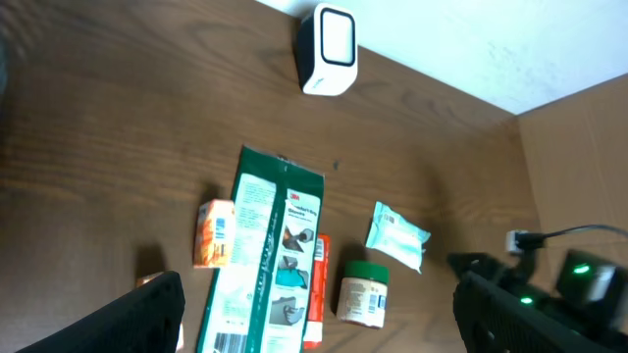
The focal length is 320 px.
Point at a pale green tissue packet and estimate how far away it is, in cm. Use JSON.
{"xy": [397, 238], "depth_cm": 56.3}
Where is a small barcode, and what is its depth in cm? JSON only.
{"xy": [219, 220], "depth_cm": 35.8}
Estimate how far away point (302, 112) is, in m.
0.526
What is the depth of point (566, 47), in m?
0.695
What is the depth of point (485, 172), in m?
0.819
